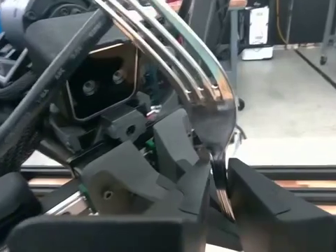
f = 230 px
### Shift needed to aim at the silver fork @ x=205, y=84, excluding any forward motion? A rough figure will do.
Left: 0.01 meters / up: 0.04 meters

